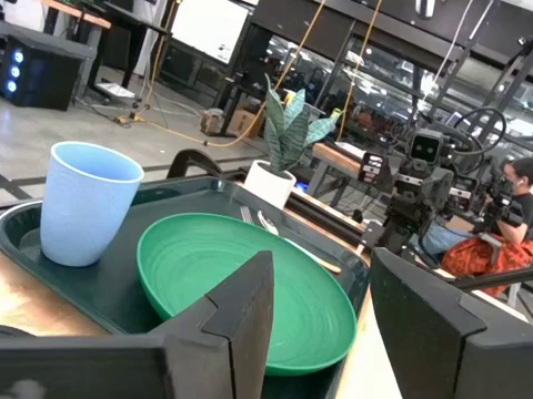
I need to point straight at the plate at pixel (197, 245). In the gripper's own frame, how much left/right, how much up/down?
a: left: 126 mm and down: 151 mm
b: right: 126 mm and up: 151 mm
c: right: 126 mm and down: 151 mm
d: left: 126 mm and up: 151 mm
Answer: a
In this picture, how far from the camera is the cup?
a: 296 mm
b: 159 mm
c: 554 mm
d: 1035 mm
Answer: a
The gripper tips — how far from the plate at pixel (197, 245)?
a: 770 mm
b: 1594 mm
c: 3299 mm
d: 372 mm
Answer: d
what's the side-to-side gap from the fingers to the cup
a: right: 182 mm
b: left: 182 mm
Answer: b
